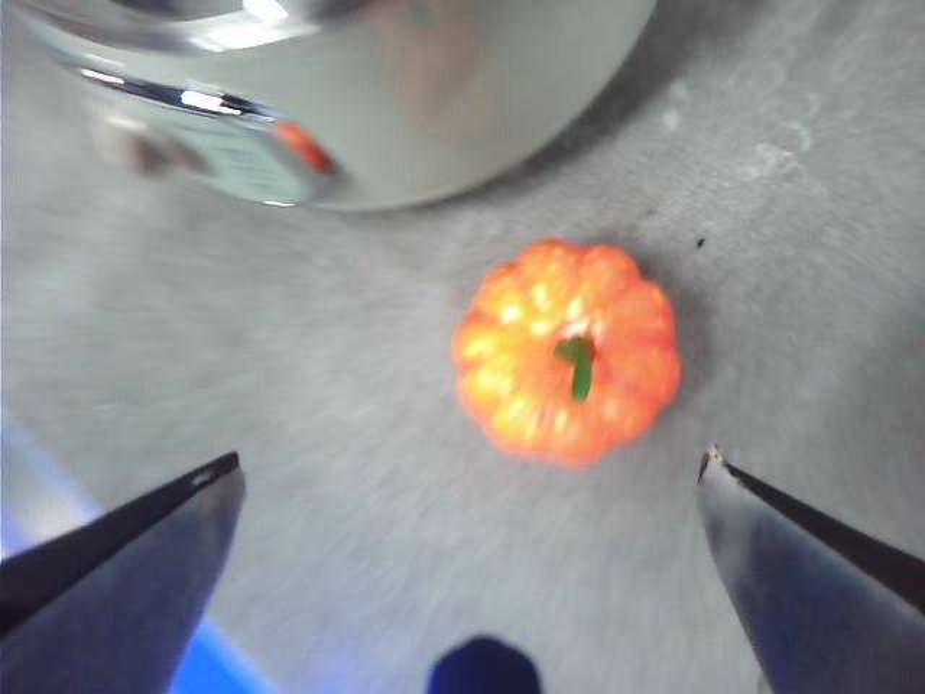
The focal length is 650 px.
Q: How far forward along the tool axis does the orange pumpkin at (x=567, y=357) sit relative to the gripper's fingertips? Give it in inches. Round it.
A: 3 in
Q: In order to align with the orange pumpkin at (x=567, y=357), should the arm translate left or right?
A: right
